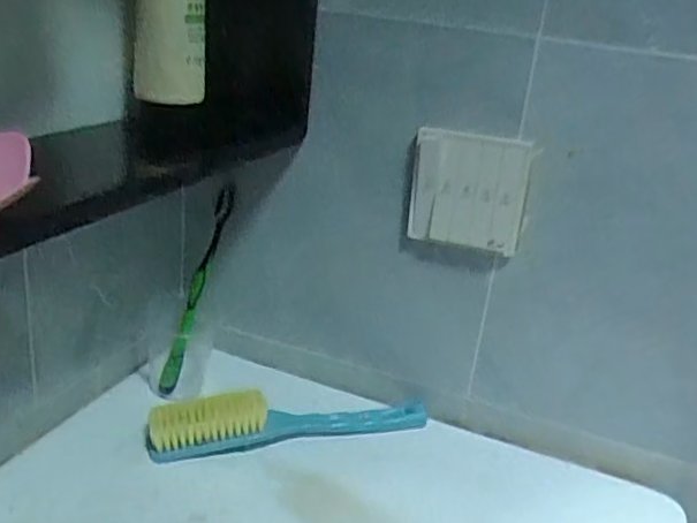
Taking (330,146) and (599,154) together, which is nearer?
(599,154)

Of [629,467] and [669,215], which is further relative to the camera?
[629,467]

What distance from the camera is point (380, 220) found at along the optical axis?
64.5 centimetres

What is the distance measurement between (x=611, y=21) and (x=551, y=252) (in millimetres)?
168

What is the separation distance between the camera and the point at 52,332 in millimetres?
528

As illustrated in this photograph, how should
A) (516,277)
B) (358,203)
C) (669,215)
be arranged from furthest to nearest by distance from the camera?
(358,203) > (516,277) > (669,215)

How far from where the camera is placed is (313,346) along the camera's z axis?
0.649 m

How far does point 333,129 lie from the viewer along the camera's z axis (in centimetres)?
59.8

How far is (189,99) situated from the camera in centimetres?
48.3

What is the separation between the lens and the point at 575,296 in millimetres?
547

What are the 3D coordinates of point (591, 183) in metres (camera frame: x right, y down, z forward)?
(0.177, -0.056, 0.516)

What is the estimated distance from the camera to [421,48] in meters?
0.528

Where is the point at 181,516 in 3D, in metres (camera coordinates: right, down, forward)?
(-0.119, 0.181, 0.504)

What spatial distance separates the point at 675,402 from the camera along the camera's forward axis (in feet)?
1.794

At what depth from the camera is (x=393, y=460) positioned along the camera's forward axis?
0.576 m

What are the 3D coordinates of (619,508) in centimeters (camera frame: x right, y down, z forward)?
(20.6, 18.8, 54.0)

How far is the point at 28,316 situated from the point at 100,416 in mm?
117

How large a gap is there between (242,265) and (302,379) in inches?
4.74

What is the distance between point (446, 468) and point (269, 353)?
202mm

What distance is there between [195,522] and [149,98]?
11.65 inches

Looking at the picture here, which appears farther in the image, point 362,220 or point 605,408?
point 362,220

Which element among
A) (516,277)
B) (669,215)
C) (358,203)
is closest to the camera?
(669,215)

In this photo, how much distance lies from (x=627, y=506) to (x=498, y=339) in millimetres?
158
